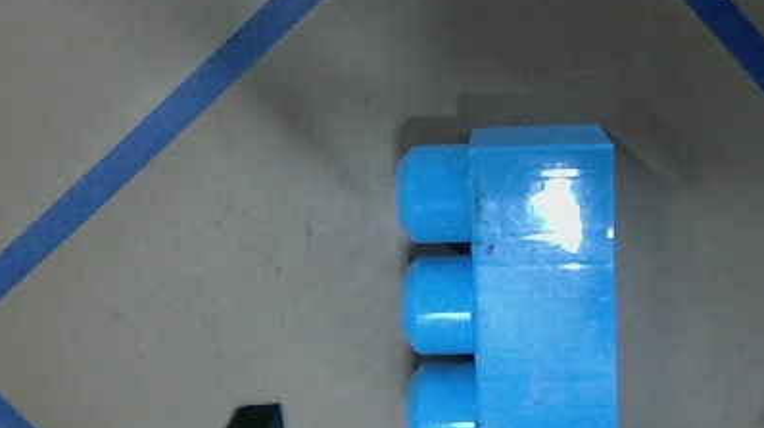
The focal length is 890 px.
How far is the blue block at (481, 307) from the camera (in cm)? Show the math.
True size ≈ 5.5 cm
Edges: (403, 309), (614, 306)
Apparent size = √((614 - 403)² + (309 - 306)²) = 211 px
Depth = focal length · true size / apparent size = 890 · 5.5 / 211 = 23.2 cm
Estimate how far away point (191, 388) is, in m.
0.262
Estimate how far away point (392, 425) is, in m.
0.264
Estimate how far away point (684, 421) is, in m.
0.265
